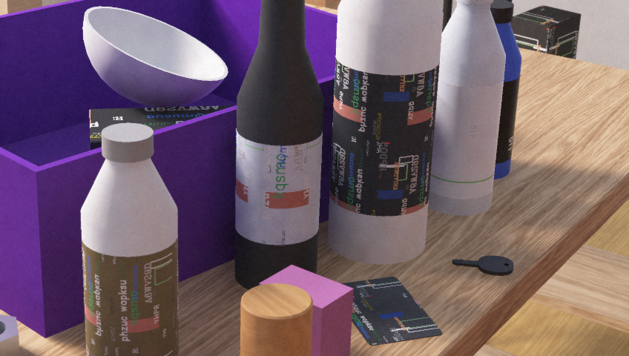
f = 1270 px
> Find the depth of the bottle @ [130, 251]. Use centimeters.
73.7 centimeters
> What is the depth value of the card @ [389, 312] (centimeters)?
88.6 centimeters
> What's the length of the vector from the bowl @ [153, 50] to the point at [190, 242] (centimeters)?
23.7 centimeters
